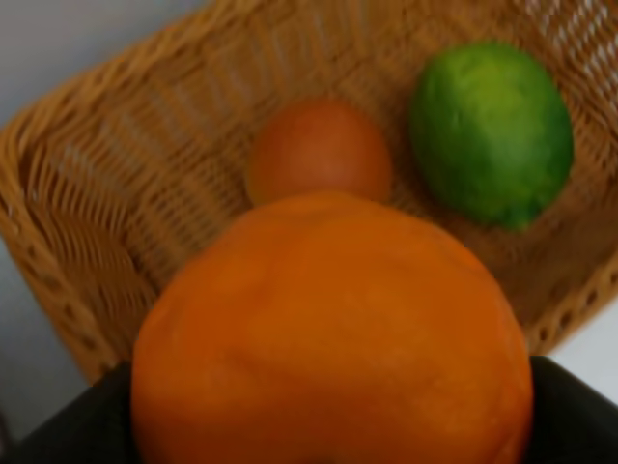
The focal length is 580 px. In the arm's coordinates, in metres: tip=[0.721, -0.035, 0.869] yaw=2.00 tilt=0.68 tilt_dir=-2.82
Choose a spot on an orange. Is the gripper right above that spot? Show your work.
Orange: pixel (328, 330)
Spot straight below the gripper: (328, 379)
Gap right in the picture ≈ -0.005 m
Gap up in the picture ≈ 0.007 m
Picture right, in the arm's axes = (cos(yaw), sin(yaw)) = (cos(2.00), sin(2.00)) = (-0.416, 0.909)
Picture up, in the arm's axes = (-sin(yaw), cos(yaw)) = (-0.909, -0.416)
Move = gap right × picture right + gap up × picture up = -0.005 × (-0.416, 0.909) + 0.007 × (-0.909, -0.416) = (-0.004, -0.007) m
Target = tip + move = (0.721, -0.035) + (-0.004, -0.007) = (0.717, -0.042) m
Distance to move = √((-0.004)² + (-0.007)²) = 0.008 m
Lined up (within 0.02 m)? 0.008 < 0.02, so yes
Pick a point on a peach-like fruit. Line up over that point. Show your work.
Peach-like fruit: pixel (319, 152)
Spot straight below the gripper: (328, 379)
Gap right in the picture ≈ 0.008 m
Gap up in the picture ≈ 0.091 m
Picture right, in the arm's axes = (cos(yaw), sin(yaw)) = (cos(2.00), sin(2.00)) = (-0.416, 0.909)
Picture up, in the arm's axes = (-sin(yaw), cos(yaw)) = (-0.909, -0.416)
Move = gap right × picture right + gap up × picture up = 0.008 × (-0.416, 0.909) + 0.091 × (-0.909, -0.416) = (-0.086, -0.031) m
Target = tip + move = (0.721, -0.035) + (-0.086, -0.031) = (0.635, -0.066) m
Distance to move = √((-0.086)² + (-0.031)²) = 0.091 m
Lined up before moving (within 0.02 m)? 0.091 ≥ 0.02, so no
